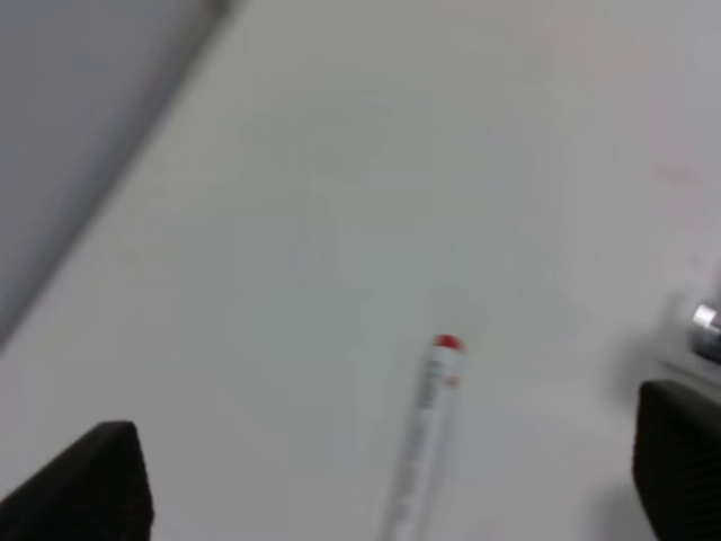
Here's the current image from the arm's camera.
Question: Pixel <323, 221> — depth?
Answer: approximately 40.1 centimetres

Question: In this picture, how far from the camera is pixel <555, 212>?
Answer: approximately 37.3 centimetres

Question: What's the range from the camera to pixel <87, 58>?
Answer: approximately 45.3 centimetres

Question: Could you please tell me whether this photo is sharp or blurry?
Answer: The photo is rather blurry, with soft edges throughout.

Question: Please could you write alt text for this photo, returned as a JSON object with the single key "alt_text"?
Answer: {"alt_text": "Blurry view of a pale surface with a white, red-tipped marker-like object, a shiny metallic item at the right edge, and dark gripper fingers in the lower corners."}

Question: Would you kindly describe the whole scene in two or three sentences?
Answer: A pale, mostly empty surface fills the view, with a slim white stick-like object with a red tip, probably a marker, lying near the bottom centre. Part of a shiny silver and dark object shows at the right edge, and a grey area crosses the top-left corner. Two dark gripper fingers reach in from the lower left and lower right.

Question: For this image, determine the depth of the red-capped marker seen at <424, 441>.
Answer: approximately 34.0 centimetres

